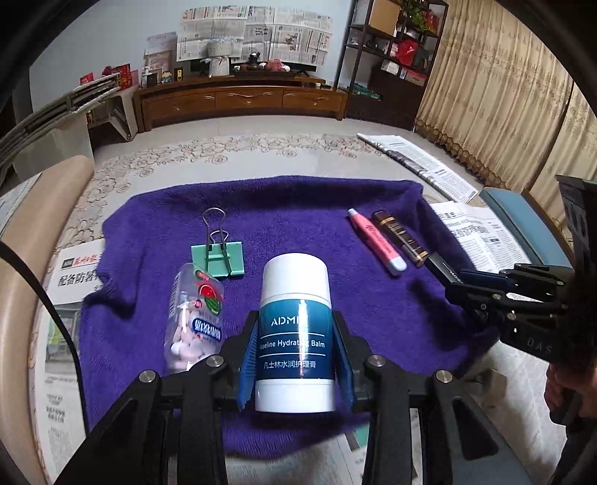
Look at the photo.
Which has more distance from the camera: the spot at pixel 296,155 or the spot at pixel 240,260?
The spot at pixel 296,155.

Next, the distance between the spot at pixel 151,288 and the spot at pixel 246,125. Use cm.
About 168.4 cm.

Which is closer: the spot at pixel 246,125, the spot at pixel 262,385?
Looks like the spot at pixel 262,385.

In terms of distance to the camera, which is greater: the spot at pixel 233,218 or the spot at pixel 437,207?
The more distant is the spot at pixel 437,207.

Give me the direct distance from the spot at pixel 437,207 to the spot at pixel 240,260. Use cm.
approx 30.2 cm

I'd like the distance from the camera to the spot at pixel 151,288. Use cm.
Maybe 15.8 cm.

